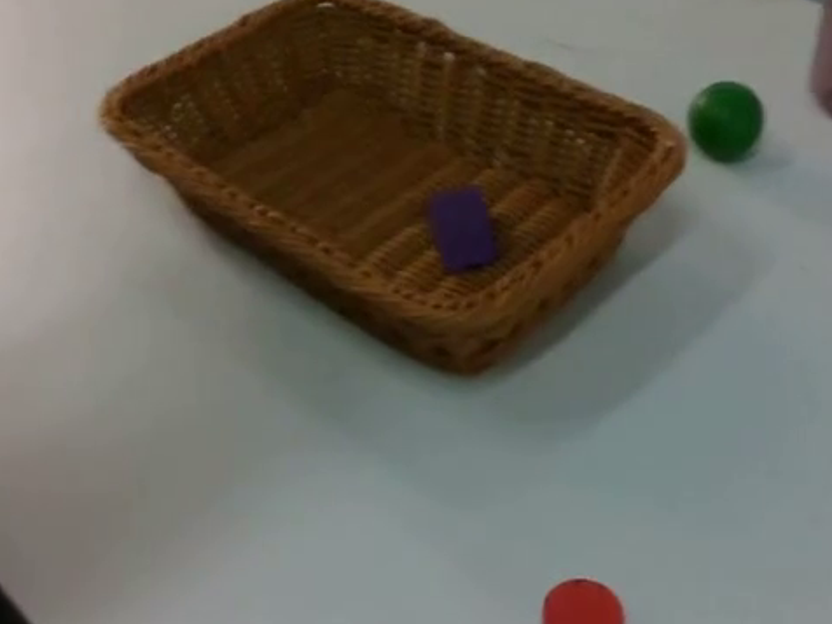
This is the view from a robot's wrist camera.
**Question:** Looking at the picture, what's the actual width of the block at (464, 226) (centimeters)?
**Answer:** Something like 3.2 centimeters.

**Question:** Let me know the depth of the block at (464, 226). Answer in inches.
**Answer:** 22.6 inches from the camera.

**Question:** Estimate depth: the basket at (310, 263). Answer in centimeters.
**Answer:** That's 51.3 centimeters.

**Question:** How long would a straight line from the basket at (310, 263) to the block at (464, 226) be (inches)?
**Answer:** roughly 4.0 inches

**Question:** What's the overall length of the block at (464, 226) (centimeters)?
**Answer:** close to 4.7 centimeters

